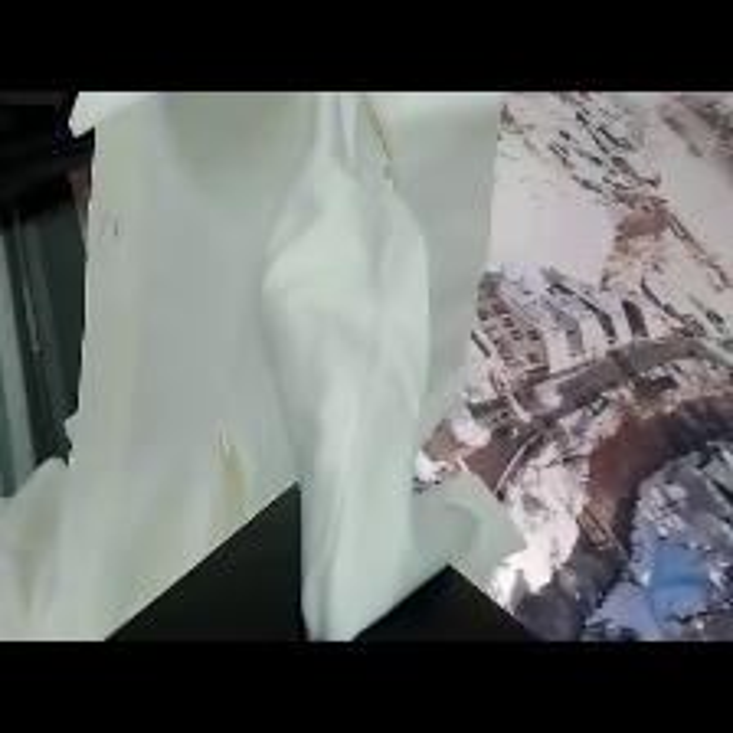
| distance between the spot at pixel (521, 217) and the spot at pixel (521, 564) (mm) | 331 |
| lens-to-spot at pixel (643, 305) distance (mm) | 584 |
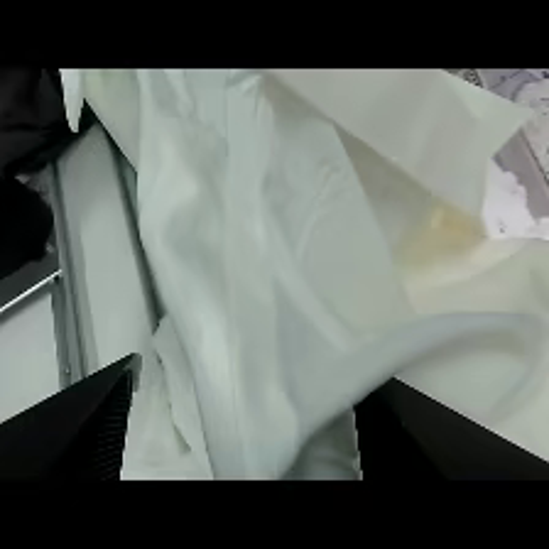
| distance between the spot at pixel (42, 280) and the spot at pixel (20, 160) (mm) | 200 |
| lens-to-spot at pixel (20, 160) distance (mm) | 714 |
